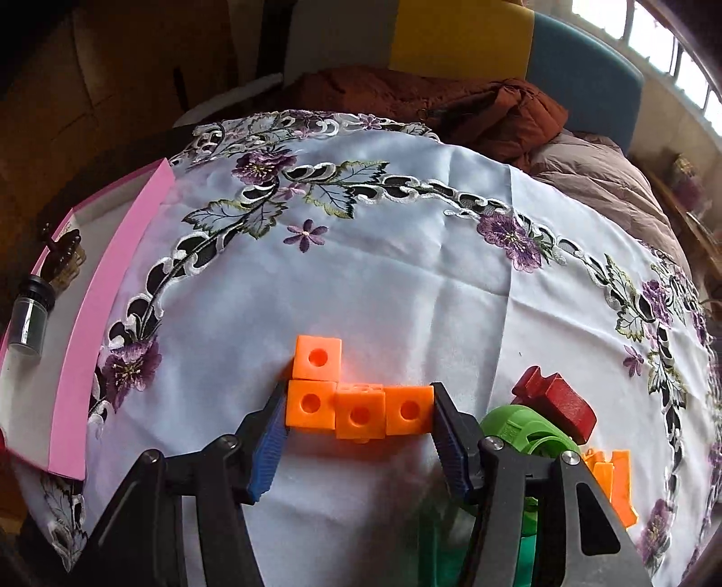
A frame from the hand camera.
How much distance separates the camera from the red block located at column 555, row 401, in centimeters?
Roughly 9.5 cm from the viewpoint.
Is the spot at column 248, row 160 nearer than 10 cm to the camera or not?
no
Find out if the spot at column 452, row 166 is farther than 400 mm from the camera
no
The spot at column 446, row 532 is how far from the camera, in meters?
That's 0.091 m.
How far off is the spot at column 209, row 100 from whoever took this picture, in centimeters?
Looks like 50.5 cm.
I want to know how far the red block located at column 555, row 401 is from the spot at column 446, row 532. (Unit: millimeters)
Approximately 75 mm.
